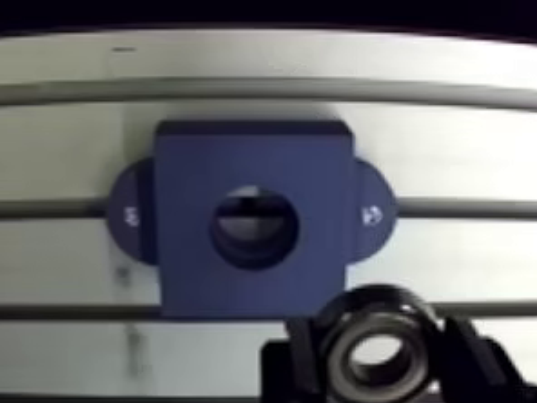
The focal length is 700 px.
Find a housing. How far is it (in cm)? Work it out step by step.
Location: (189, 229)
Endpoints: (106, 220), (396, 220)
Span in pixels = 396 - 106 = 290 px
Actual span ~ 11.9 cm
Depth = focal length * actual span / span in pixels = 700 * 11.9 / 290 = 28.7 cm
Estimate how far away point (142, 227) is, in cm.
28.1
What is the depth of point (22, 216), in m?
0.293
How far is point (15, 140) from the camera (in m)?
0.274
